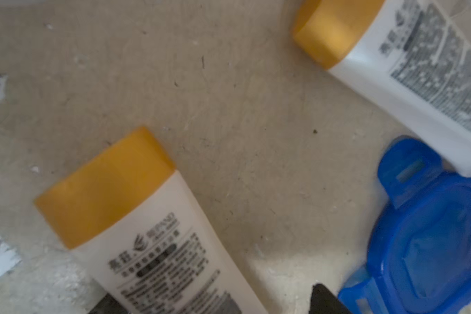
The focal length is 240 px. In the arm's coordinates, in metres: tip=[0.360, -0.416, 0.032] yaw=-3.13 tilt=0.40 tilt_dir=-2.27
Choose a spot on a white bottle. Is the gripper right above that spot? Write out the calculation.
White bottle: at (373, 28)
Spot straight below the gripper: (219, 298)
Error right in the image: about 0.050 m
Error up in the image: about 0.095 m
Image right, in the arm's axes = (cos(yaw), sin(yaw)) = (cos(-3.13), sin(-3.13)) = (-1.000, -0.012)
Image up, in the arm's axes = (-sin(yaw), cos(yaw)) = (0.012, -1.000)
Move = error right * image right + error up * image up = 0.050 * (-1.000, -0.012) + 0.095 * (0.012, -1.000) = (-0.049, -0.096) m
New position = tip + move = (0.360, -0.416) + (-0.049, -0.096) = (0.311, -0.512) m
Distance to move = sqrt((-0.049)^2 + (-0.096)^2) = 0.108 m
Lined up (within 0.02 m)? 0.108 >= 0.02, so no
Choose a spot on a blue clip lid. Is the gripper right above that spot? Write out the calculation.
Blue clip lid: at (431, 247)
Spot straight below the gripper: (219, 298)
Error right in the image: about 0.125 m
Error up in the image: about 0.002 m
Image right, in the arm's axes = (cos(yaw), sin(yaw)) = (cos(-3.13), sin(-3.13)) = (-1.000, -0.012)
Image up, in the arm's axes = (-sin(yaw), cos(yaw)) = (0.012, -1.000)
Move = error right * image right + error up * image up = 0.125 * (-1.000, -0.012) + 0.002 * (0.012, -1.000) = (-0.125, -0.004) m
New position = tip + move = (0.360, -0.416) + (-0.125, -0.004) = (0.235, -0.420) m
Distance to move = sqrt((-0.125)^2 + (-0.004)^2) = 0.125 m
Lined up (within 0.02 m)? 0.125 >= 0.02, so no
